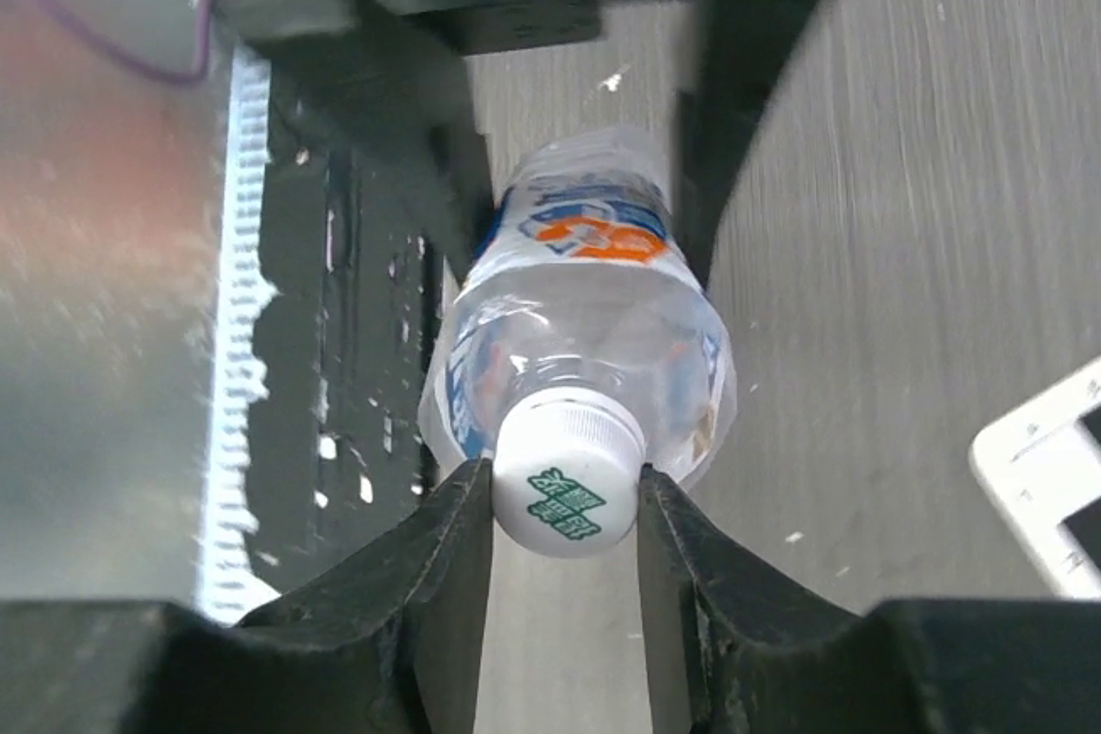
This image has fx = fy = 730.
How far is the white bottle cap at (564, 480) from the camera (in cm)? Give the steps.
True size ≈ 3.4 cm
Endpoints: (552, 556), (580, 388)
Apparent size = √((580 - 552)² + (556 - 388)²) = 170 px
Depth = focal length × true size / apparent size = 730 × 3.4 / 170 = 14.6 cm
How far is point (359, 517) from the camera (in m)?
0.406
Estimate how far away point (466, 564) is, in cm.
11.3
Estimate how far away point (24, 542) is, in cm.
42.8
